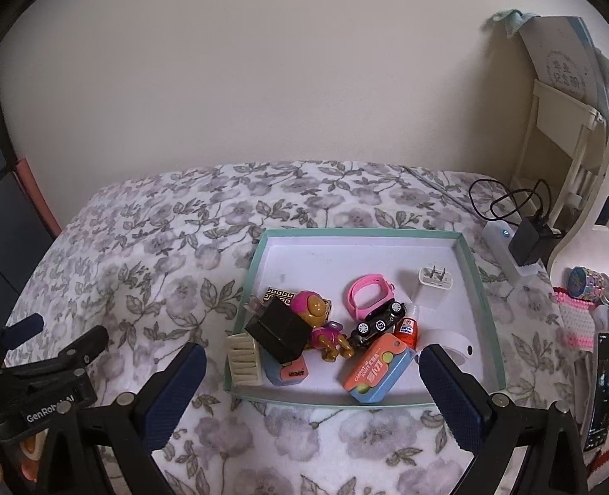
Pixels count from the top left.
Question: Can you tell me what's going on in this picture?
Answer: Black robotic gripper arms reach toward a shallow tray of small toys and other items on a flowery tablecloth.

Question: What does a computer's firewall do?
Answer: Filters network traffic to block unwanted connections.

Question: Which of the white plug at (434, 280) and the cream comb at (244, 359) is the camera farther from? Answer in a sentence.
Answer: Out of the white plug at (434, 280) and the cream comb at (244, 359), the one further from the camera is the white plug.

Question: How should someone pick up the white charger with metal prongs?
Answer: Grip its plastic body, avoiding the prongs.

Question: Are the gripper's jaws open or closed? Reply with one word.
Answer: Open

